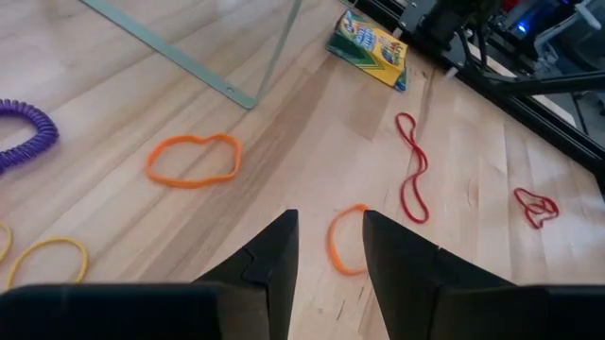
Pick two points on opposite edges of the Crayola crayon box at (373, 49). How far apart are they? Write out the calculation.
Actual size ≈ 10.1 cm
Endpoints: (335, 27), (404, 68)
Size in the image = √((404 - 335)² + (68 - 27)²) = 80 px
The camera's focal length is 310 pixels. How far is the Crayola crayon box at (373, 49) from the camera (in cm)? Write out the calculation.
Depth = focal length · actual size / size in the image = 310 · 10.1 / 80 = 39.1 cm
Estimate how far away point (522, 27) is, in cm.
295.6
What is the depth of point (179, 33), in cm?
29.0
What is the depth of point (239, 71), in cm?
29.5
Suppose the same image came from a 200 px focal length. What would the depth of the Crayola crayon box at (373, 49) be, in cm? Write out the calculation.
Depth = focal length · actual size / size in the image = 200 · 10.1 / 80 = 25.2 cm
